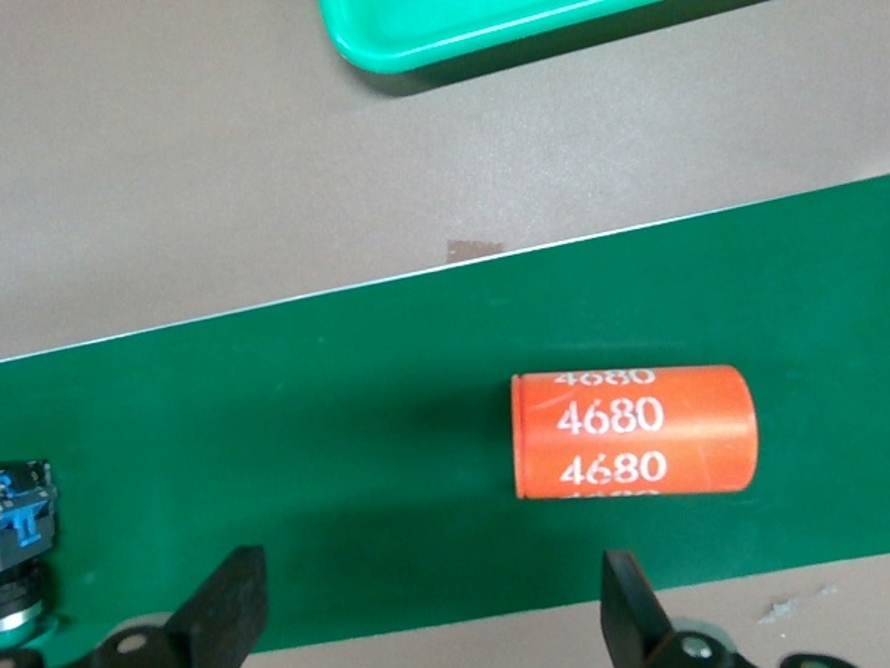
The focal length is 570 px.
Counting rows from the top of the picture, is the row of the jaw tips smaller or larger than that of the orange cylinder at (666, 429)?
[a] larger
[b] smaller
a
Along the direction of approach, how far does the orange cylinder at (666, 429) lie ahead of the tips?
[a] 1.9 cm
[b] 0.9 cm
a
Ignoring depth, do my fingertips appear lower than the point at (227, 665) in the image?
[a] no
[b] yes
a
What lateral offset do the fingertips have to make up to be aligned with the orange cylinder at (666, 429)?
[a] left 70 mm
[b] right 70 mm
b
